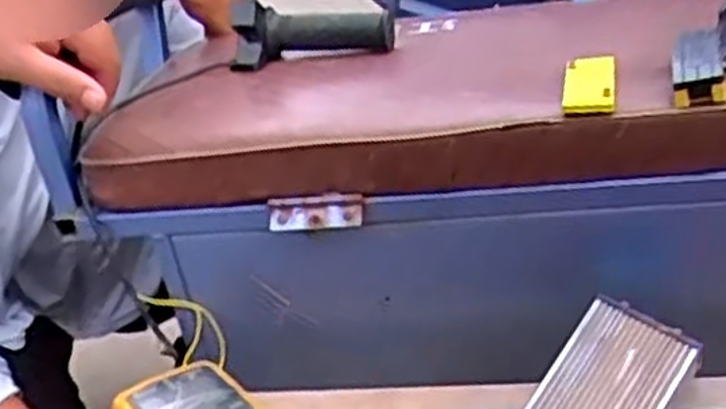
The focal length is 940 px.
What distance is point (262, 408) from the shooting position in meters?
0.73

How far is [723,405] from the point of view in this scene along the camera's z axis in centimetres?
63.9

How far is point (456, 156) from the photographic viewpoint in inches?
27.21

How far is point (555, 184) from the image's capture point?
68.2 cm

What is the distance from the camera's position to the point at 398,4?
1.37 metres

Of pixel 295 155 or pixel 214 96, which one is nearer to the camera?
pixel 295 155

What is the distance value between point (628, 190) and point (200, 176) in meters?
0.32

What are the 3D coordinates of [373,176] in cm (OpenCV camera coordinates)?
(0.8, -2.0, 70.9)

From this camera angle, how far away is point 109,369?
4.431 ft

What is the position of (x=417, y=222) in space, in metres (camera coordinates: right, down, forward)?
(0.042, 0.014, 0.723)

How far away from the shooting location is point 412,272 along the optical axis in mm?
753

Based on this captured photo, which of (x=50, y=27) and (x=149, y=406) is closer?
(x=149, y=406)

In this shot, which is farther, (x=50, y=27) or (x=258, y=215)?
(x=50, y=27)

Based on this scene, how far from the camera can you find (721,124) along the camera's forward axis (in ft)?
2.08

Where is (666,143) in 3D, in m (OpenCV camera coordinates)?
(0.215, -0.044, 0.649)

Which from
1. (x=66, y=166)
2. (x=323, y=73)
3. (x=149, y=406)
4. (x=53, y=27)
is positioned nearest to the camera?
(x=149, y=406)

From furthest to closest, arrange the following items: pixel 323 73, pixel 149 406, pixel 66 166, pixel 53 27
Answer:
1. pixel 53 27
2. pixel 323 73
3. pixel 66 166
4. pixel 149 406

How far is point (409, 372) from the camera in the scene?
2.649 feet

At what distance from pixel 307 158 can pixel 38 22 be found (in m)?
0.47

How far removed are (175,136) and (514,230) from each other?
0.888 ft

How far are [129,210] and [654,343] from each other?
0.42 meters

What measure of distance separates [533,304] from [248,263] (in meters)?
0.23

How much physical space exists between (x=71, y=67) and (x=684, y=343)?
46.6 centimetres
